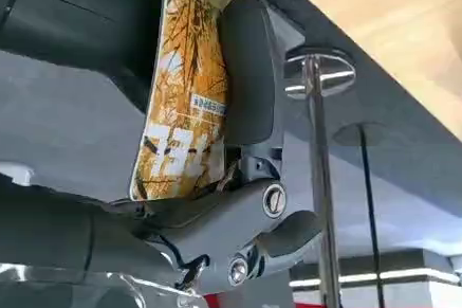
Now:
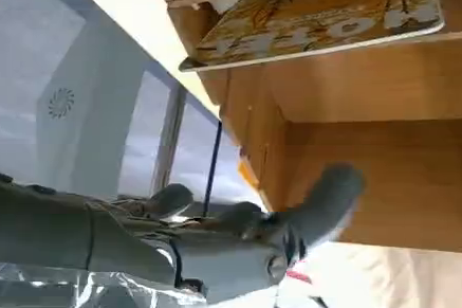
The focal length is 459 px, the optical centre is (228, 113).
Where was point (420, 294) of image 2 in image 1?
out of view
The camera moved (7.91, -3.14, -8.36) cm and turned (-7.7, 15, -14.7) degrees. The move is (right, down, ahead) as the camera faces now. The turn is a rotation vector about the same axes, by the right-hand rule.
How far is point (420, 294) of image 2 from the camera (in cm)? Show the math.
In image 1: out of view, so can't triangulate
Depth ≈ 67.6 cm
